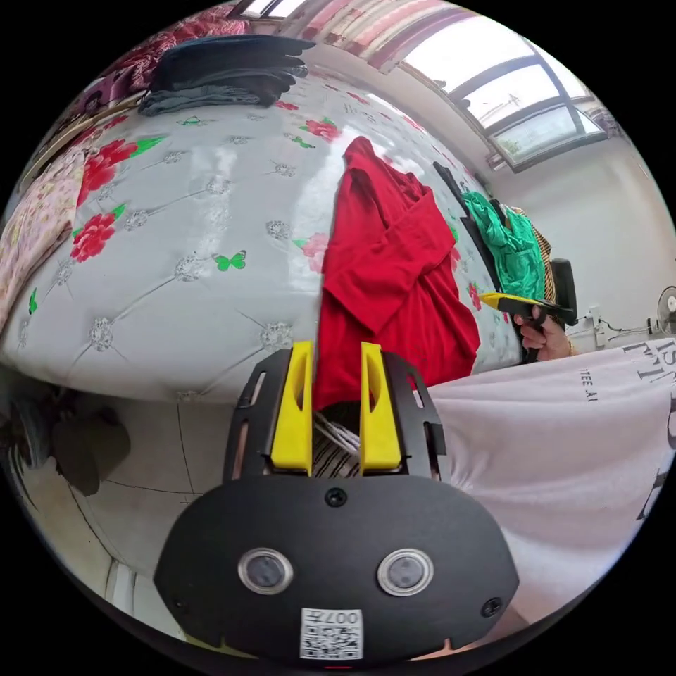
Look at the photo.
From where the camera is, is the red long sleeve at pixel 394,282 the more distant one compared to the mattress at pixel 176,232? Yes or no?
Yes
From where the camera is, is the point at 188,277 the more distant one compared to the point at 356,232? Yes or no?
No
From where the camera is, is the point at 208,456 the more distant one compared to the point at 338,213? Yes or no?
Yes
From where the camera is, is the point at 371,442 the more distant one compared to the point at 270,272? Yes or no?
No
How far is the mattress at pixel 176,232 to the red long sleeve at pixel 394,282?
Going straight from the mattress at pixel 176,232 to the red long sleeve at pixel 394,282 covers 25.1 centimeters.
